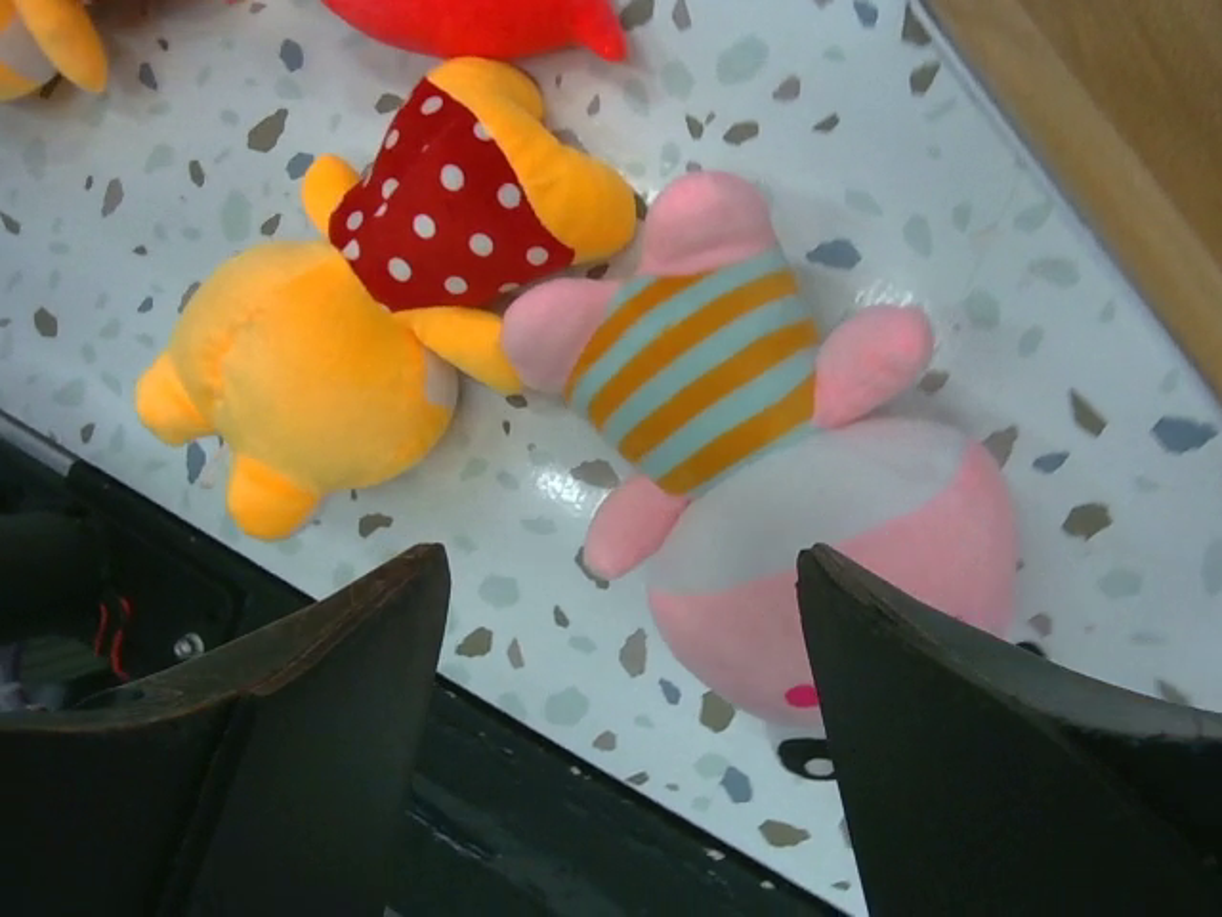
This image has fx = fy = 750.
How far does the camera sit from the pink stuffed toy located at (697, 363) (cm)? A rough figure will do.
23 centimetres
In the real world, how wide is the polka-dot bib (cm)? A rough figure will do.
7 centimetres
How far into the scene is the red fish-like toy located at (503, 29), counting from the camera (cm)? A rough figure will do.
28 centimetres
